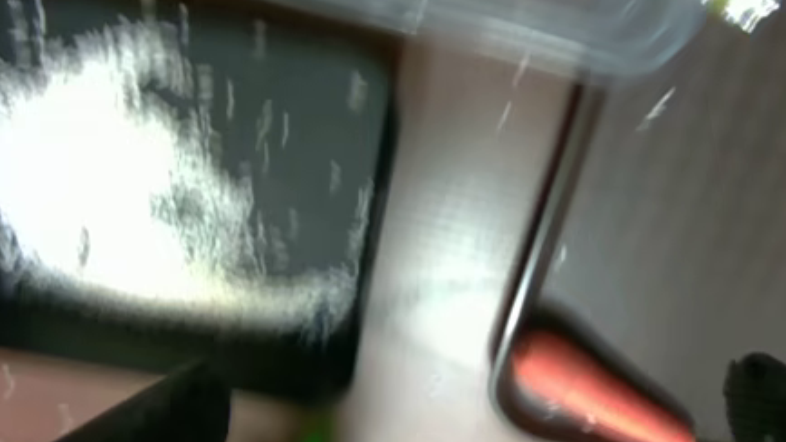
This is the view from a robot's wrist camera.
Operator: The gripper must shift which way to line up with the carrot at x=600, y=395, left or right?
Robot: right
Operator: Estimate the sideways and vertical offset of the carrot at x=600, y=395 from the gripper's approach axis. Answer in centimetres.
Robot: right 6.7 cm, down 17.7 cm
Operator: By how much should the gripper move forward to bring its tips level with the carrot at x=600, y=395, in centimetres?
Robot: about 16.8 cm
